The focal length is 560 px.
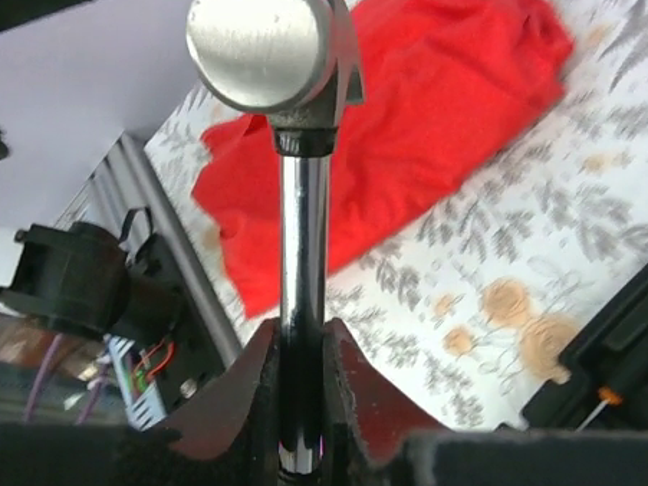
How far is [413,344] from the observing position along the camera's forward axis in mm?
375

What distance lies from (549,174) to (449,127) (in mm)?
73

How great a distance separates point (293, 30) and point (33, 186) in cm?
72.9

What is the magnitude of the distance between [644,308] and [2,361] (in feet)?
2.505

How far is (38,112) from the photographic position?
0.656 m

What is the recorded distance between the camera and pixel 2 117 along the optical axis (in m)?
0.639

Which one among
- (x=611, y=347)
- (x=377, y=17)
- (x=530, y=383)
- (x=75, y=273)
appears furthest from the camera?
(x=377, y=17)

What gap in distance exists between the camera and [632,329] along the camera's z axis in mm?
281

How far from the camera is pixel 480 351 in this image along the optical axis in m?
0.348

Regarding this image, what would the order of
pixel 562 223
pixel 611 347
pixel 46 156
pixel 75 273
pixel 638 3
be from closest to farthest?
pixel 611 347 < pixel 562 223 < pixel 638 3 < pixel 75 273 < pixel 46 156

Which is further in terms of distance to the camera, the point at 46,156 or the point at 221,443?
the point at 46,156

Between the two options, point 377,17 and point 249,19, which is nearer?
point 249,19

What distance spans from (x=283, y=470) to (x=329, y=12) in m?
0.093

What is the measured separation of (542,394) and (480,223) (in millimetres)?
131

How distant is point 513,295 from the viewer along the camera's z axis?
349mm

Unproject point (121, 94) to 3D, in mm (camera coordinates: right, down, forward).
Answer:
(-249, -183, 688)

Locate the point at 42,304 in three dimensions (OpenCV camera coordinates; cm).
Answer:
(-20.8, 4.5, 40.6)

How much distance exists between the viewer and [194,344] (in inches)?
19.24

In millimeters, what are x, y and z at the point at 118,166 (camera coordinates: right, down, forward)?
(-257, -96, 697)

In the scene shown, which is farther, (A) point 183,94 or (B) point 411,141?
(A) point 183,94

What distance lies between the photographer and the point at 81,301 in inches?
16.40

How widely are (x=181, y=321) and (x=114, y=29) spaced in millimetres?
358

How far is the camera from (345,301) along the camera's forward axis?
0.421 metres
